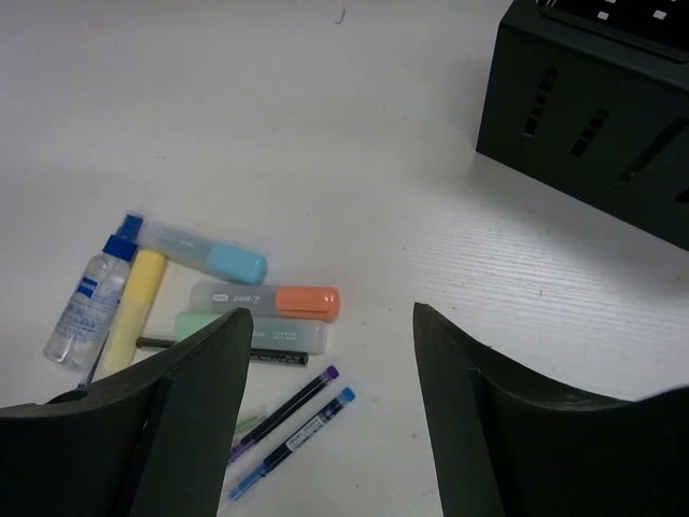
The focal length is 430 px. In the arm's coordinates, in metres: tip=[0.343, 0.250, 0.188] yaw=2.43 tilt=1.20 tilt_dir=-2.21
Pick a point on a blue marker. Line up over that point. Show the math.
Blue marker: at (346, 397)
Where the gripper would land: (387, 359)
Gap right in the image ≈ -0.029 m
Gap up in the image ≈ -0.025 m
Image right, in the arm's axes = (cos(yaw), sin(yaw)) = (cos(2.43), sin(2.43)) = (-0.757, 0.653)
Image up, in the arm's axes = (-sin(yaw), cos(yaw)) = (-0.653, -0.757)
Move = gap right · image right + gap up · image up = -0.029 · (-0.757, 0.653) + (-0.025) · (-0.653, -0.757) = (0.038, 0.000) m
Target = tip + move = (0.343, 0.250) + (0.038, 0.000) = (0.381, 0.250) m
Length of the move = √(0.038² + 0.000²) = 0.038 m
Already lined up (within 0.02 m)? 0.038 ≥ 0.02, so no
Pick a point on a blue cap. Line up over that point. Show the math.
Blue cap: at (121, 245)
Where the gripper would land: (387, 359)
Gap right in the image ≈ -0.208 m
Gap up in the image ≈ 0.094 m
Image right, in the arm's axes = (cos(yaw), sin(yaw)) = (cos(2.43), sin(2.43)) = (-0.757, 0.653)
Image up, in the arm's axes = (-sin(yaw), cos(yaw)) = (-0.653, -0.757)
Move = gap right · image right + gap up · image up = -0.208 · (-0.757, 0.653) + 0.094 · (-0.653, -0.757) = (0.096, -0.207) m
Target = tip + move = (0.343, 0.250) + (0.096, -0.207) = (0.439, 0.043) m
Length of the move = √(0.096² + (-0.207)²) = 0.228 m
Already lined up (within 0.02 m)? 0.228 ≥ 0.02, so no
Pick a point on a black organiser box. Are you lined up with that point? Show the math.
Black organiser box: at (587, 107)
Where the gripper would land: (387, 359)
Gap right in the image ≈ 0.120 m
Gap up in the image ≈ 0.114 m
Image right, in the arm's axes = (cos(yaw), sin(yaw)) = (cos(2.43), sin(2.43)) = (-0.757, 0.653)
Image up, in the arm's axes = (-sin(yaw), cos(yaw)) = (-0.653, -0.757)
Move = gap right · image right + gap up · image up = 0.120 · (-0.757, 0.653) + 0.114 · (-0.653, -0.757) = (-0.165, -0.008) m
Target = tip + move = (0.343, 0.250) + (-0.165, -0.008) = (0.178, 0.242) m
Length of the move = √((-0.165)² + (-0.008)²) = 0.165 m
Lined up (within 0.02 m)? 0.165 ≥ 0.02, so no
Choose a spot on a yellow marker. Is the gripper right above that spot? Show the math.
Yellow marker: at (149, 264)
Where the gripper would land: (387, 359)
Gap right in the image ≈ -0.185 m
Gap up in the image ≈ 0.078 m
Image right, in the arm's axes = (cos(yaw), sin(yaw)) = (cos(2.43), sin(2.43)) = (-0.757, 0.653)
Image up, in the arm's axes = (-sin(yaw), cos(yaw)) = (-0.653, -0.757)
Move = gap right · image right + gap up · image up = -0.185 · (-0.757, 0.653) + 0.078 · (-0.653, -0.757) = (0.089, -0.180) m
Target = tip + move = (0.343, 0.250) + (0.089, -0.180) = (0.432, 0.070) m
Length of the move = √(0.089² + (-0.180)²) = 0.201 m
Lined up (within 0.02 m)? 0.201 ≥ 0.02, so no
